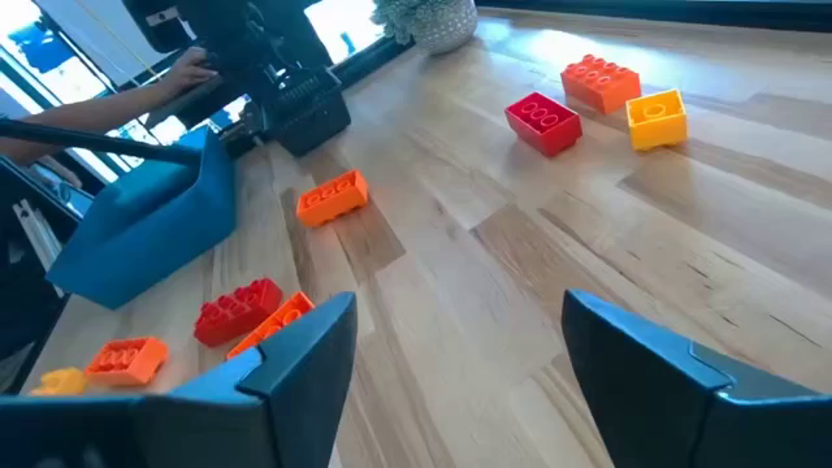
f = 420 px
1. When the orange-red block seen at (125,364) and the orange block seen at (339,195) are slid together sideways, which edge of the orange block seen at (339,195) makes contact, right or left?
left
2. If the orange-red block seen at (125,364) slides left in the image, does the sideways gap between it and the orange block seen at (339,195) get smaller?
no
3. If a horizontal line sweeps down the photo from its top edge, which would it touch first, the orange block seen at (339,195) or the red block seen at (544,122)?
the red block
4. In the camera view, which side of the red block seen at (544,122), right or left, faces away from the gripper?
right
